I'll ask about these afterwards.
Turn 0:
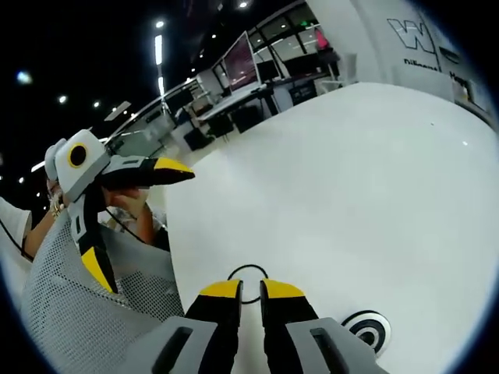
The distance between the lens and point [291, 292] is 85 mm.
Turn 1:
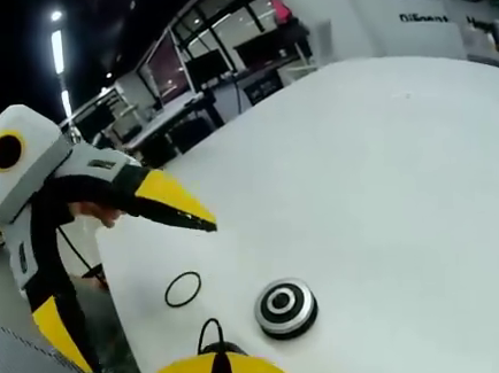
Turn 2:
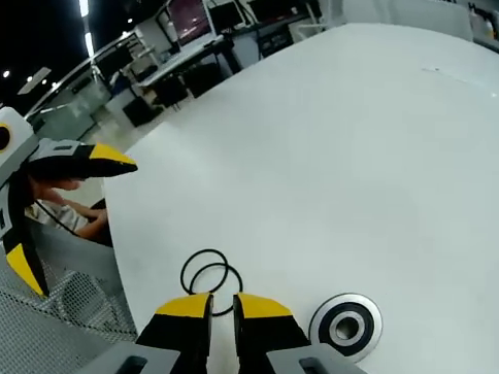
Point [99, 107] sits 3892 mm from the camera.
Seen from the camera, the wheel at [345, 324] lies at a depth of 92 mm.
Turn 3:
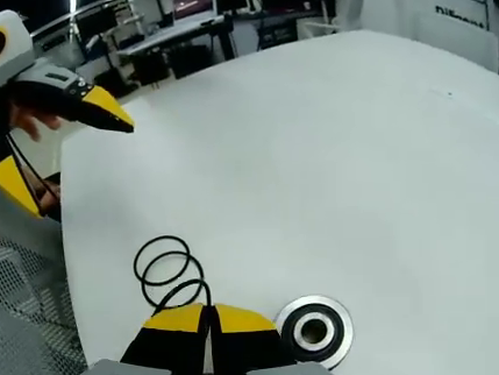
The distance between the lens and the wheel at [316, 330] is 101 mm.
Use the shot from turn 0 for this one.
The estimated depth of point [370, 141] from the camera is 224 mm.
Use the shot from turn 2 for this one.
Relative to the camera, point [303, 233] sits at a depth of 163 mm.
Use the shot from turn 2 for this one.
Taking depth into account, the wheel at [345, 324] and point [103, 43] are 5710 mm apart.
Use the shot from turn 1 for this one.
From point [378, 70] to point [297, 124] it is 432 mm.
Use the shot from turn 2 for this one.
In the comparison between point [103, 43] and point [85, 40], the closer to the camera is point [85, 40].
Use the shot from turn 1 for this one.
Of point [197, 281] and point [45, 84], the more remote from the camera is point [45, 84].
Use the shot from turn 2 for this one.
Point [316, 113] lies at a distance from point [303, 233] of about 175 mm.
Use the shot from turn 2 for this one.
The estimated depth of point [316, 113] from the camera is 269 mm.
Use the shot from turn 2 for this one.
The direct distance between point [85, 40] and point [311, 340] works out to 5287 mm.
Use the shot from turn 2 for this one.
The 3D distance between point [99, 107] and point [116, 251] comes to 5257 mm.
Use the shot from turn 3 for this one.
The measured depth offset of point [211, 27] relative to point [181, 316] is 445 mm.
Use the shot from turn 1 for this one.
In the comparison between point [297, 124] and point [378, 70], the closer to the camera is point [297, 124].
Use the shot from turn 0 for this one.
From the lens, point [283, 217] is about 190 mm away.
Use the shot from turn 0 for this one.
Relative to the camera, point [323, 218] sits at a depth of 165 mm.
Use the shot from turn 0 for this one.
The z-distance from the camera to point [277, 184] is 239 mm.
